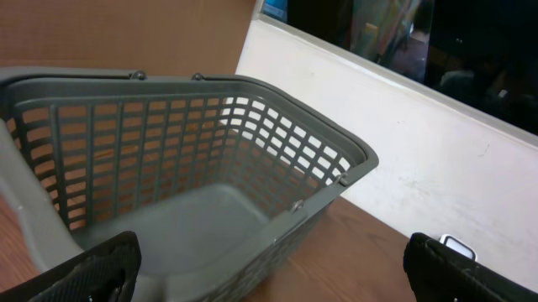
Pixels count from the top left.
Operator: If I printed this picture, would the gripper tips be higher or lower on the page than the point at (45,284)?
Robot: In the picture, the gripper tips appear higher than the point at (45,284).
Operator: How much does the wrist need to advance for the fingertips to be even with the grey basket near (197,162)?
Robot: Roughly 38.1 centimetres ahead of the tips.
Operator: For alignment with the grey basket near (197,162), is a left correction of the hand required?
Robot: yes
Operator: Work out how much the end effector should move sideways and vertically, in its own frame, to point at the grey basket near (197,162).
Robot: Move 13.9 centimetres left and 17.2 centimetres down.
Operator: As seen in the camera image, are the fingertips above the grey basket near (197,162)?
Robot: No.
